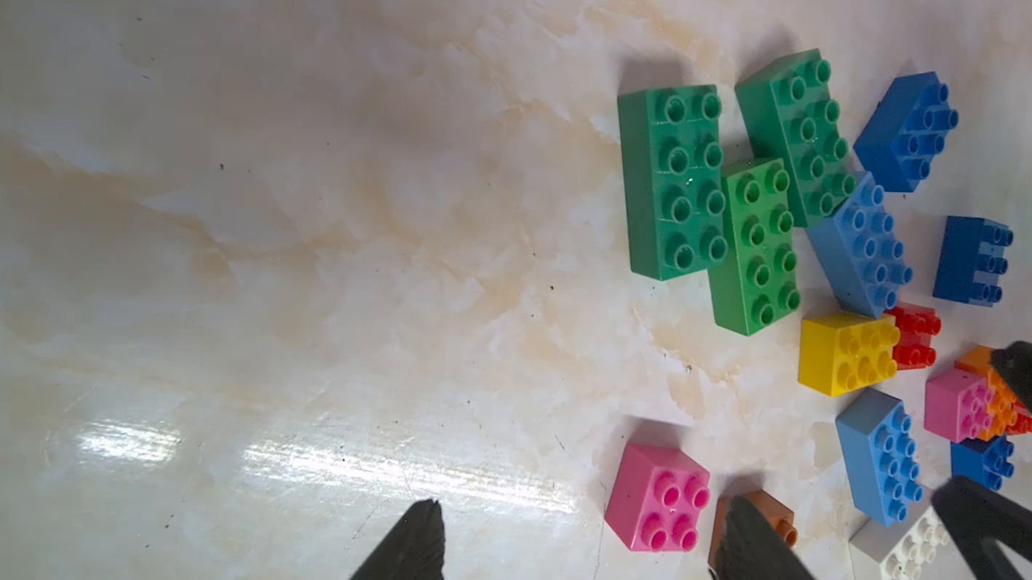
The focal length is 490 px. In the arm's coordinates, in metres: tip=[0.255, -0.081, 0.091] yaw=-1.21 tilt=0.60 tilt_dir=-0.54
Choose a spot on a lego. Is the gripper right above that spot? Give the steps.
Lego: pixel (752, 282)
Going straight down, the gripper lands at: (464, 392)
Gap right in the picture: about 0.108 m
Gap up in the picture: about 0.030 m
Picture right, in the arm's axes = (cos(yaw), sin(yaw)) = (cos(-1.21), sin(-1.21)) = (0.353, -0.936)
Picture up, in the arm's axes = (-sin(yaw), cos(yaw)) = (0.936, 0.353)
Move = gap right * picture right + gap up * picture up = 0.108 * (0.353, -0.936) + 0.030 * (0.936, 0.353) = (0.066, -0.090) m
Goal = tip + move = (0.255, -0.081) + (0.066, -0.090) = (0.321, -0.171) m
Distance to move = sqrt(0.066^2 + (-0.090)^2) = 0.112 m
Lined up (within 0.02 m)? 0.112 >= 0.02, so no
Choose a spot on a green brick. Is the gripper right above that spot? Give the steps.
Green brick: pixel (675, 197)
Going straight down, the gripper lands at: (464, 392)
Gap right in the picture: about 0.068 m
Gap up in the picture: about 0.061 m
Picture right, in the arm's axes = (cos(yaw), sin(yaw)) = (cos(-1.21), sin(-1.21)) = (0.353, -0.936)
Picture up, in the arm's axes = (-sin(yaw), cos(yaw)) = (0.936, 0.353)
Move = gap right * picture right + gap up * picture up = 0.068 * (0.353, -0.936) + 0.061 * (0.936, 0.353) = (0.081, -0.042) m
Goal = tip + move = (0.255, -0.081) + (0.081, -0.042) = (0.336, -0.123) m
Distance to move = sqrt(0.081^2 + (-0.042)^2) = 0.091 m
Lined up (within 0.02 m)? 0.091 >= 0.02, so no
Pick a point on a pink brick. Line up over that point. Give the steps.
Pink brick: pixel (660, 495)
Going straight down, the gripper lands at: (464, 392)
Gap right in the picture: about 0.068 m
Gap up in the picture: about -0.042 m
Picture right, in the arm's axes = (cos(yaw), sin(yaw)) = (cos(-1.21), sin(-1.21)) = (0.353, -0.936)
Picture up, in the arm's axes = (-sin(yaw), cos(yaw)) = (0.936, 0.353)
Move = gap right * picture right + gap up * picture up = 0.068 * (0.353, -0.936) + (-0.042) * (0.936, 0.353) = (-0.015, -0.078) m
Goal = tip + move = (0.255, -0.081) + (-0.015, -0.078) = (0.240, -0.159) m
Distance to move = sqrt((-0.015)^2 + (-0.078)^2) = 0.079 m
Lined up before moving (within 0.02 m)? 0.079 >= 0.02, so no
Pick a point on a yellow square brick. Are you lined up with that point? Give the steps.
Yellow square brick: pixel (844, 346)
Going straight down, the gripper lands at: (464, 392)
Gap right in the picture: about 0.175 m
Gap up in the picture: about -0.004 m
Picture right, in the arm's axes = (cos(yaw), sin(yaw)) = (cos(-1.21), sin(-1.21)) = (0.353, -0.936)
Picture up, in the arm's axes = (-sin(yaw), cos(yaw)) = (0.936, 0.353)
Move = gap right * picture right + gap up * picture up = 0.175 * (0.353, -0.936) + (-0.004) * (0.936, 0.353) = (0.058, -0.165) m
Goal = tip + move = (0.255, -0.081) + (0.058, -0.165) = (0.313, -0.246) m
Distance to move = sqrt(0.058^2 + (-0.165)^2) = 0.175 m
Lined up (within 0.02 m)? 0.175 >= 0.02, so no
